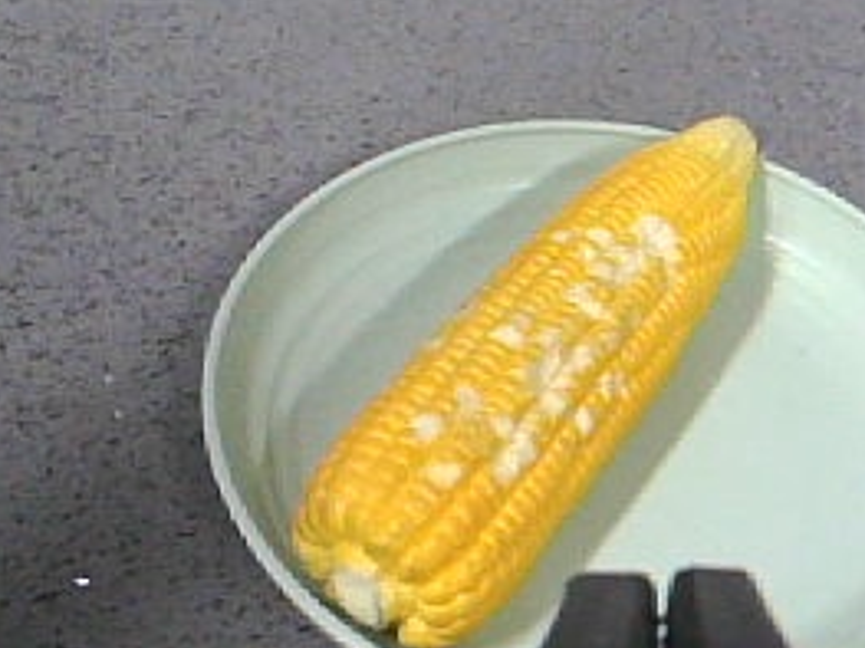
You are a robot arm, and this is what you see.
Input: the corn cob how wide
Output: about 47 mm
Input: The corn cob — depth?
Output: about 342 mm
Input: how far is it the corn cob at pixel (458, 468) to the mint-green plate at pixel (823, 448)
Output: about 116 mm
